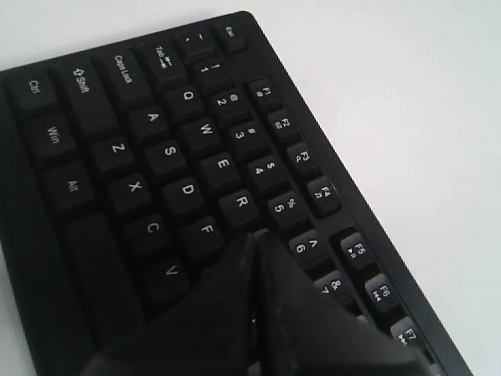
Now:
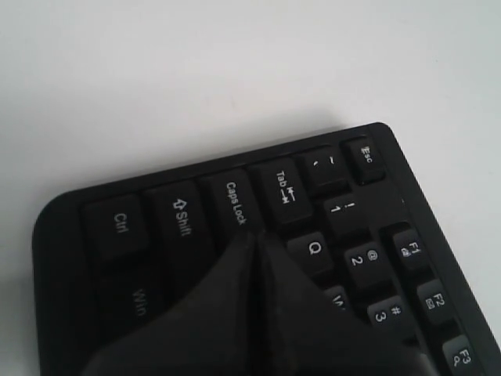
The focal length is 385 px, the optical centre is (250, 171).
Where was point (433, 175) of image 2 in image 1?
[302, 55]
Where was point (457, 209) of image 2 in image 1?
[323, 78]
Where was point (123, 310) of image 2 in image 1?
[41, 141]
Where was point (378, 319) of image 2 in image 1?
[238, 136]
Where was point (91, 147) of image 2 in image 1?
[13, 51]
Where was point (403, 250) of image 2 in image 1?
[258, 92]
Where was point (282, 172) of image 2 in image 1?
[160, 47]
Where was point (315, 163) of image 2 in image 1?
[187, 39]
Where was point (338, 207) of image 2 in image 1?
[206, 68]
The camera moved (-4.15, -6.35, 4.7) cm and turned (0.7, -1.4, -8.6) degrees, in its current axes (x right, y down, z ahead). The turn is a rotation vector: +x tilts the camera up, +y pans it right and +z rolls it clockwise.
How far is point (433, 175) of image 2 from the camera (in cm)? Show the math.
Same point in image 1: (302, 55)
Lens distortion: small
With the camera's turn undone = (302, 55) rotated by (-0.7, 1.4, 8.6) degrees = (328, 69)
Parallax in y = 69 − 175 = -106 px
Pixels from centre = 69 − 171 = -102 px
Depth = (focal length × move down − pixels from centre × move ahead) ÷ parallax = (385 × (-6.35) − (-102) × 4.7) ÷ (-106) = (-2444.75 − (-479.4)) ÷ (-106) = -1965.35 ÷ (-106) = 18.5 cm
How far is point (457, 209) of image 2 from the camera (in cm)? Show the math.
Same point in image 1: (323, 78)
Lens distortion: small
With the camera's turn undone = (323, 78) rotated by (-0.7, 1.4, 8.6) degrees = (345, 95)
Parallax in y = 95 − 209 = -114 px
Pixels from centre = 95 − 171 = -76 px
Depth = (focal length × move down − pixels from centre × move ahead) ÷ parallax = (385 × (-6.35) − (-76) × 4.7) ÷ (-114) = (-2444.75 − (-357.2)) ÷ (-114) = -2087.55 ÷ (-114) = 18.3 cm
